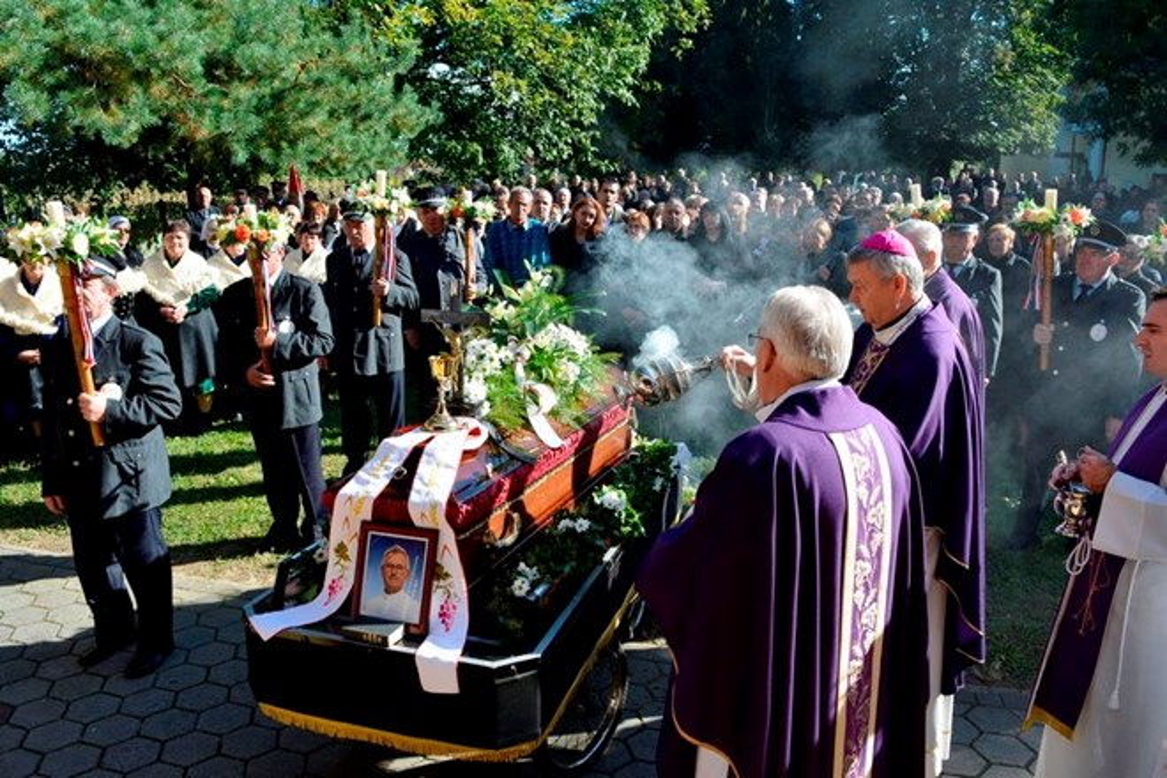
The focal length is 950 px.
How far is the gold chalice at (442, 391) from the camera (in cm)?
403.1
